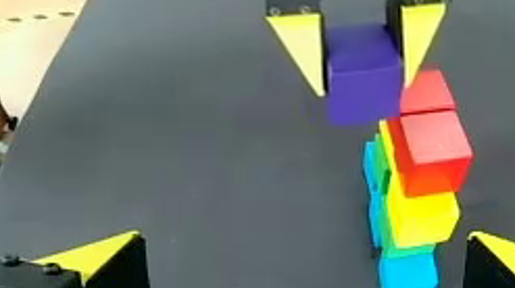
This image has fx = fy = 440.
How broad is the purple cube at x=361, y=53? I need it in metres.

about 0.030 metres

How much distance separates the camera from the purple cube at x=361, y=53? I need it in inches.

about 7.1 inches

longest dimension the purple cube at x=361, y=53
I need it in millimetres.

about 42 millimetres

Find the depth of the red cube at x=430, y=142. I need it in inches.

about 8.0 inches

